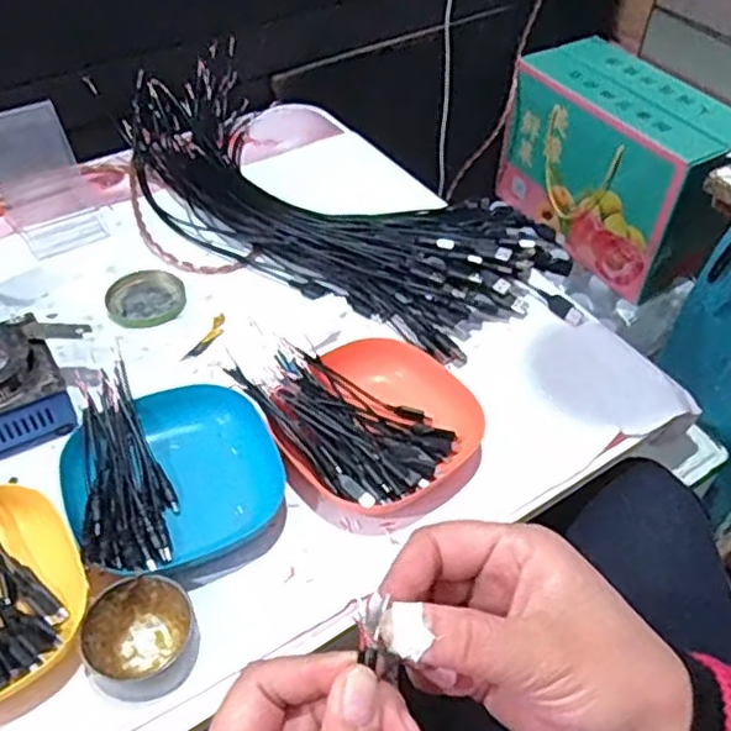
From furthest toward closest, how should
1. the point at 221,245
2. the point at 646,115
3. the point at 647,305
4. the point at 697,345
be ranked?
the point at 647,305 → the point at 646,115 → the point at 697,345 → the point at 221,245

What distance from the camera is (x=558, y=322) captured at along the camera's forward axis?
0.646 m

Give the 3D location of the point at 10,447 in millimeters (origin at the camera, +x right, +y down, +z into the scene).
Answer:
(-241, 56, 511)

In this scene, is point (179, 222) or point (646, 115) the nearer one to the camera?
point (179, 222)

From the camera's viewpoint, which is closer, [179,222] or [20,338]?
[20,338]

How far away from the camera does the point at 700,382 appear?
914mm

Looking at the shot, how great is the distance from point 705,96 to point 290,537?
867 mm

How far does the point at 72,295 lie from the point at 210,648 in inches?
14.05

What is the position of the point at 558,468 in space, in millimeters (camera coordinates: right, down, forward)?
(141, 75, 548)

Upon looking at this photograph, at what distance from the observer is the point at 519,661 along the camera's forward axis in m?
0.256

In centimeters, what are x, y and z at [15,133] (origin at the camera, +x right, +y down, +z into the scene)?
(-32.2, -21.3, 69.2)

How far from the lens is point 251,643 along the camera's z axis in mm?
452

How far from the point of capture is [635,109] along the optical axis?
1.014 meters

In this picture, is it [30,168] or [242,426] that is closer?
[242,426]

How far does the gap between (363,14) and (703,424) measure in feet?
2.134

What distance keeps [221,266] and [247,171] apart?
0.173m

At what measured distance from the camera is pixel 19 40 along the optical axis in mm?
722

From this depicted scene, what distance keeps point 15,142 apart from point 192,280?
0.698ft

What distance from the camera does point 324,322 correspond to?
2.064 feet

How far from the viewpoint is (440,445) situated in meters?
0.540

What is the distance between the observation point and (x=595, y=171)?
1.059 metres

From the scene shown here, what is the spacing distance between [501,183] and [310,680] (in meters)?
1.075

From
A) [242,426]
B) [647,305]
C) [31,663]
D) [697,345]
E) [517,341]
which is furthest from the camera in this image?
[647,305]
